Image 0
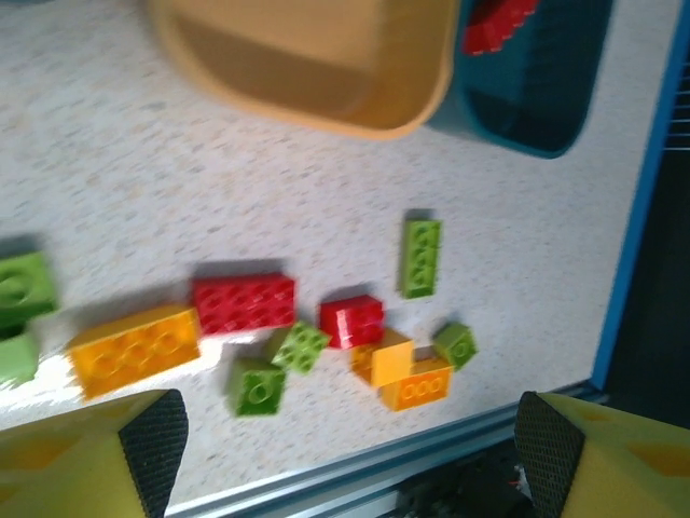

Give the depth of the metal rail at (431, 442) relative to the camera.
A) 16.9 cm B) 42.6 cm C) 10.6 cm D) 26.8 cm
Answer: B
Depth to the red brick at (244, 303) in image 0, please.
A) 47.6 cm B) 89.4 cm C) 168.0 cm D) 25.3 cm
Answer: D
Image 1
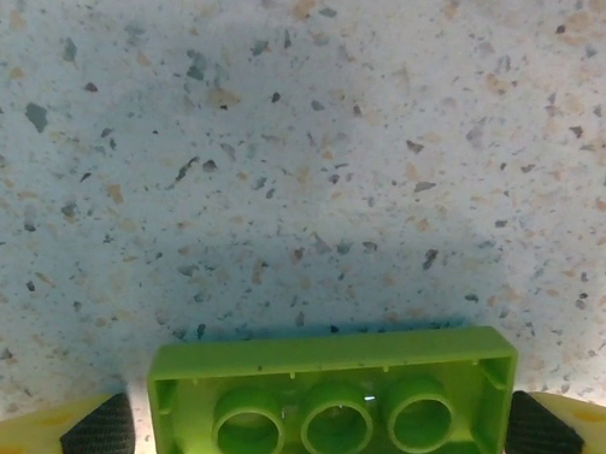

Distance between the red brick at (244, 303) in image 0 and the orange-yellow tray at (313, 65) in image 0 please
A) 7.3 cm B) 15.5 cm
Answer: B
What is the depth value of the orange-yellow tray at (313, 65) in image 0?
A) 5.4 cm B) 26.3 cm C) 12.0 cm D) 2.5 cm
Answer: B
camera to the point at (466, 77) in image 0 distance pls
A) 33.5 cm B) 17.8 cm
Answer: A
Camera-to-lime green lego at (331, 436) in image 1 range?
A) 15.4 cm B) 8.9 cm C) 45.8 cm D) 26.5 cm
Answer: B
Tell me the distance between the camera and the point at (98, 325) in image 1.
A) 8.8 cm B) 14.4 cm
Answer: A
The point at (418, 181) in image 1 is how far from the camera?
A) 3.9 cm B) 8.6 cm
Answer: B
